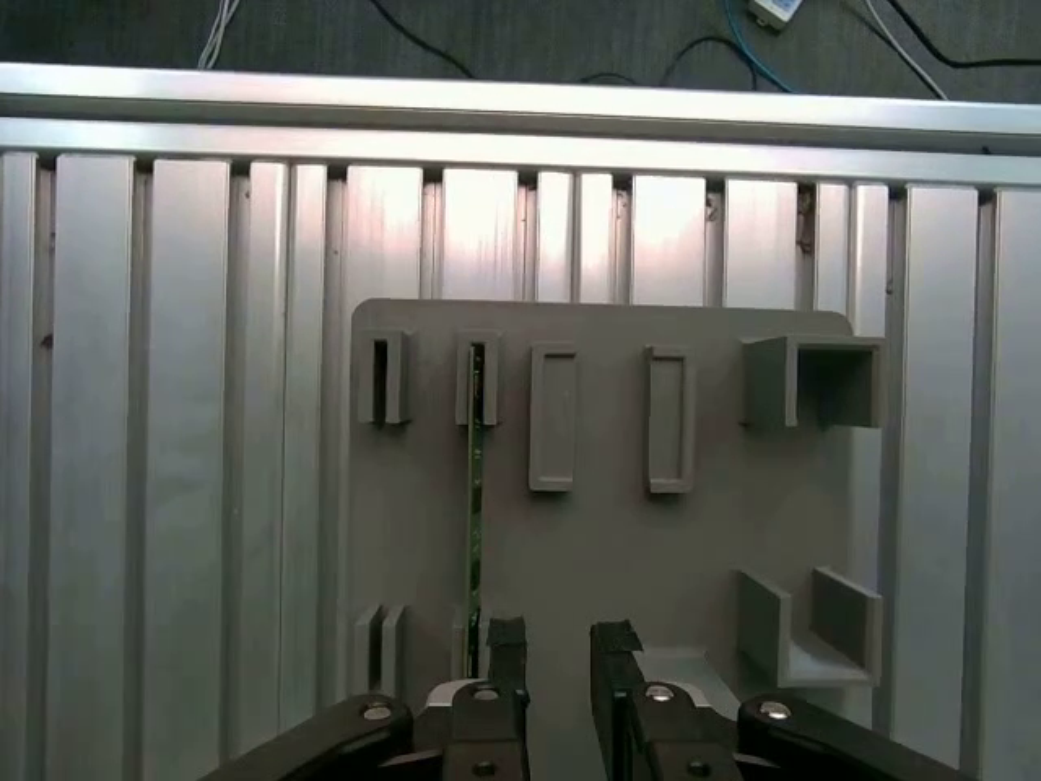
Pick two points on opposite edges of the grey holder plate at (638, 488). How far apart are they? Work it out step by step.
True size ≈ 20.6 cm
Opposite edges: (348, 536), (847, 548)
Size in the image = sqrt((847 - 348)^2 + (548 - 536)^2) = 499 px
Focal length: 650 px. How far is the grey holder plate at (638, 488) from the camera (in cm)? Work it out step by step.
Depth = focal length * true size / size in the image = 650 * 20.6 / 499 = 26.8 cm
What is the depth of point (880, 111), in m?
0.271
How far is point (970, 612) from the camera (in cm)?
27.6
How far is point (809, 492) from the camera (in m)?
0.266
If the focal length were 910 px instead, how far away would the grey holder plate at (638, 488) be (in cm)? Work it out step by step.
Depth = focal length * true size / size in the image = 910 * 20.6 / 499 = 37.6 cm
